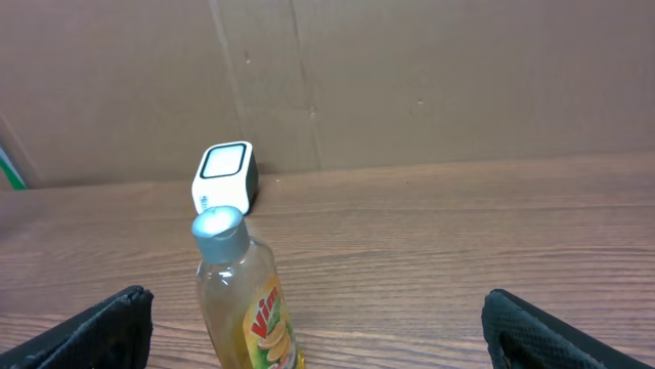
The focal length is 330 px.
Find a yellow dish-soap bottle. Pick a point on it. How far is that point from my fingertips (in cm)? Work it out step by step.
Where the fingertips would meet: pixel (323, 305), depth ≈ 9.5 cm
Yellow dish-soap bottle: pixel (247, 317), depth ≈ 21.5 cm
Ahead = object depth − fingertip depth = 21.5 − 9.5 = 12.0 cm
Right of the fingertips ≈ -5.0 cm
Down from the fingertips ≈ 5.2 cm
Total distance = √(ahead² + right² + down²) = √(12.0² + (-5.0)² + 5.2²) = 14.0 cm
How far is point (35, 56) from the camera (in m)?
0.681
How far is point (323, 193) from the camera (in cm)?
56.9
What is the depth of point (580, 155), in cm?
54.8
